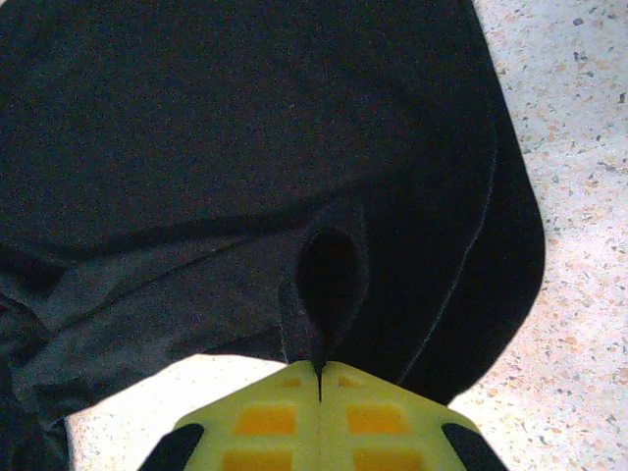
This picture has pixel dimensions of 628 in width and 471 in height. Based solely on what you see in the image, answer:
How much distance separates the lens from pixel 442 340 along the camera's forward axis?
184 millimetres

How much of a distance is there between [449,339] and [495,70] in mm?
130

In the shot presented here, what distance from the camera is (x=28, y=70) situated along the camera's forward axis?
355 millimetres

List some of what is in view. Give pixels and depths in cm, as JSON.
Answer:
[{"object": "t-shirt", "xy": [295, 147], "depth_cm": 22.5}]

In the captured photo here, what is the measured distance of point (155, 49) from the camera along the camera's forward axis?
283 mm

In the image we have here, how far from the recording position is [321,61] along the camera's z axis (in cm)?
22.0

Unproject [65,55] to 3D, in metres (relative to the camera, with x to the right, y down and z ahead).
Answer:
(-0.219, -0.161, 0.332)

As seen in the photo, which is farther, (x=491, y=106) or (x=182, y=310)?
(x=182, y=310)

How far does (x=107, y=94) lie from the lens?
0.306m

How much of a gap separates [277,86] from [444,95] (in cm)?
9.9

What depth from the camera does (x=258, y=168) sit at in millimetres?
235

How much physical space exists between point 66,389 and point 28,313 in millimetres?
69

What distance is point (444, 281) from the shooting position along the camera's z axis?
183 mm

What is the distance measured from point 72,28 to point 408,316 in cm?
36.5

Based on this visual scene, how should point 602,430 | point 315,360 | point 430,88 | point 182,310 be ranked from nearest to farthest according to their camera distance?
point 315,360
point 602,430
point 430,88
point 182,310

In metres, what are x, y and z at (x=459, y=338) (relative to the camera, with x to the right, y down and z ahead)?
(0.068, 0.046, 0.180)

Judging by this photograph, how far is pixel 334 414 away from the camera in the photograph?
6.7 cm

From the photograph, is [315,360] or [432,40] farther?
[432,40]
